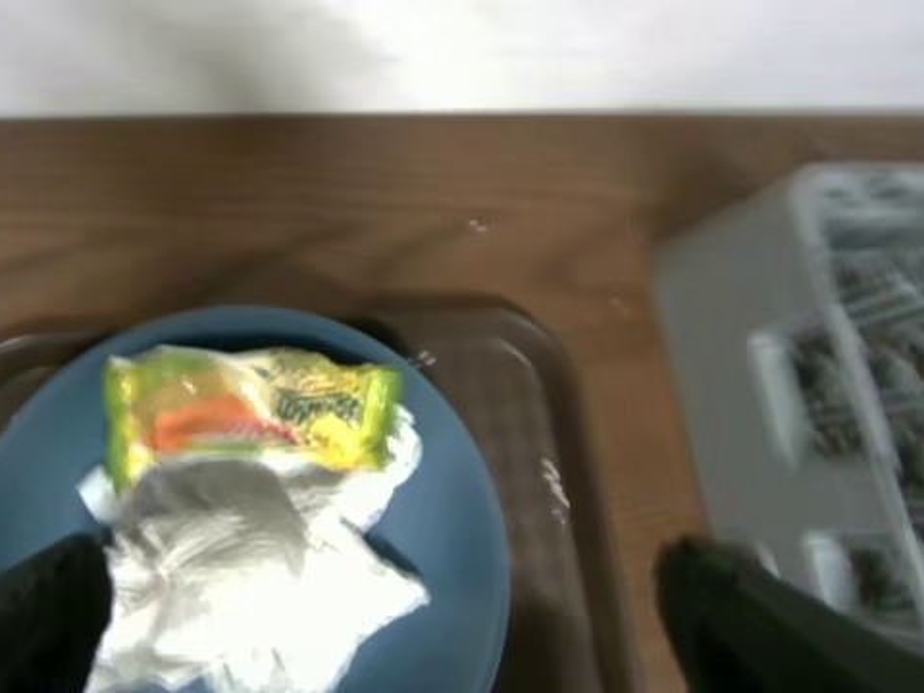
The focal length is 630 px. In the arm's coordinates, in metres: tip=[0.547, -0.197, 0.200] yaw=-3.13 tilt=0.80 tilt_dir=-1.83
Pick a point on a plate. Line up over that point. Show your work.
Plate: pixel (439, 532)
Spot straight below the gripper: (269, 552)
Gap right in the picture ~ 0.077 m
Gap up in the picture ~ 0.008 m
Picture right, in the arm's axes = (cos(yaw), sin(yaw)) = (cos(-3.13), sin(-3.13)) = (-1.000, -0.012)
Picture up, in the arm's axes = (-sin(yaw), cos(yaw)) = (0.012, -1.000)
Move = gap right * picture right + gap up * picture up = 0.077 * (-1.000, -0.012) + 0.008 * (0.012, -1.000) = (-0.077, -0.009) m
New position = tip + move = (0.547, -0.197) + (-0.077, -0.009) = (0.470, -0.206) m
Length of the move = sqrt((-0.077)**2 + (-0.009)**2) = 0.078 m
Lined up before moving (within 0.02 m)? 0.078 >= 0.02, so no
